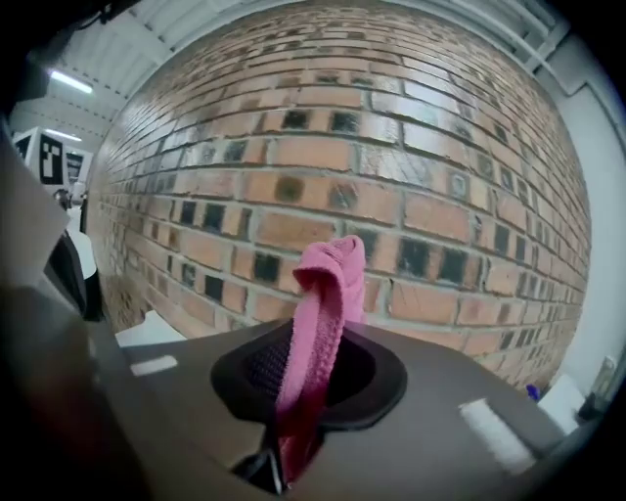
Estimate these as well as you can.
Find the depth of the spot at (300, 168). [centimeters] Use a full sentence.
The photo places the spot at (300, 168) at a depth of 19.4cm.

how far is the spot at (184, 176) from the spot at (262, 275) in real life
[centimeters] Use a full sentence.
The spot at (262, 275) and the spot at (184, 176) sit about 27.5cm from each other.

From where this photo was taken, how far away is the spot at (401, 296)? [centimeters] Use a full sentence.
The z-distance from the camera to the spot at (401, 296) is 17.5cm.

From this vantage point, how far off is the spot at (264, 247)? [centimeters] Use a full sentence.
The range from the camera to the spot at (264, 247) is 20.5cm.

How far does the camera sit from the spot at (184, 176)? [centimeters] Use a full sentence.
From the lens, the spot at (184, 176) is about 23.4cm away.

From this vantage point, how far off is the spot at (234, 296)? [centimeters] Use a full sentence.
In camera coordinates, the spot at (234, 296) has a depth of 21.7cm.

